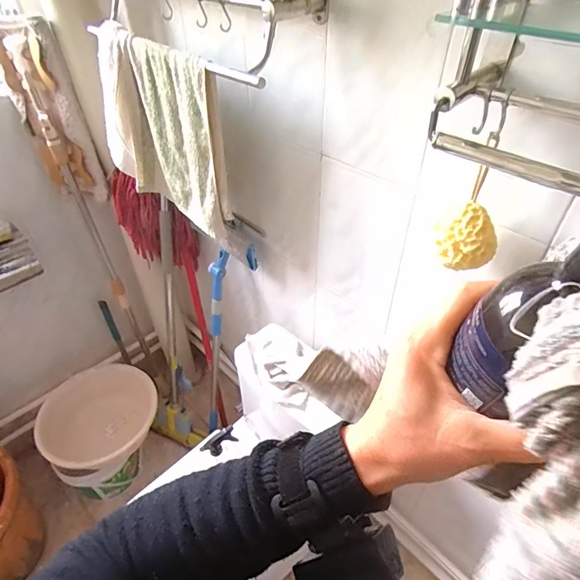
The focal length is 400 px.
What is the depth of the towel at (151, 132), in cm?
83.7
